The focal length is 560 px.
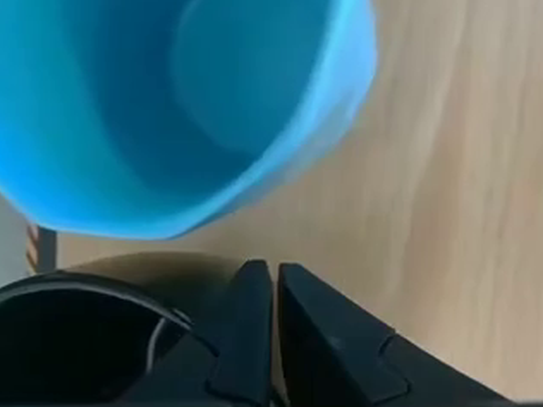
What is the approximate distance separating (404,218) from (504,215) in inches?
1.13

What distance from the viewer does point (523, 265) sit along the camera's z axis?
17.1 cm

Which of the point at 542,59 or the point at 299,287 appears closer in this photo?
the point at 299,287

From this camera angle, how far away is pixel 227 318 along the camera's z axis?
0.259ft

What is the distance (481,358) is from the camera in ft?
0.583

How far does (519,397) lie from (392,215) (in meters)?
0.066

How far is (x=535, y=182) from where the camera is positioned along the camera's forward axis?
16.8 cm

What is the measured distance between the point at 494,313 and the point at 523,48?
79mm

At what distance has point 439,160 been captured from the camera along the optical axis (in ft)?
0.577

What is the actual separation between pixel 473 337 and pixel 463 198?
4.3 cm

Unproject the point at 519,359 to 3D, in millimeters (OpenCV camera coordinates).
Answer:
(74, 47, 174)

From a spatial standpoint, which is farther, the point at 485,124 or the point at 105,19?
the point at 485,124

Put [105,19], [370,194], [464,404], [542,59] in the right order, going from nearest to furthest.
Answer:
[464,404], [105,19], [542,59], [370,194]

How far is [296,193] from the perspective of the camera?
7.56 inches

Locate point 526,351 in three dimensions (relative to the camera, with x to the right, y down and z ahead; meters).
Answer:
(0.076, 0.044, 0.173)

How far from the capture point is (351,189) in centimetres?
18.6

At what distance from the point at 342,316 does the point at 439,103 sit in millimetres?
111

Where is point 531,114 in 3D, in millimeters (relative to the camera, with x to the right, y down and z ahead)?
(75, -26, 166)

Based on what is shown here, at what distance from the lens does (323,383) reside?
0.263 ft

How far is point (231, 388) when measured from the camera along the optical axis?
2.39 inches

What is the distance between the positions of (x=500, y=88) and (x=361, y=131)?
0.139 ft

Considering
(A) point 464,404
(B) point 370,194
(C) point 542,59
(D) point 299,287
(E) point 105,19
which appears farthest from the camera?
(B) point 370,194

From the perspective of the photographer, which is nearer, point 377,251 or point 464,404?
point 464,404
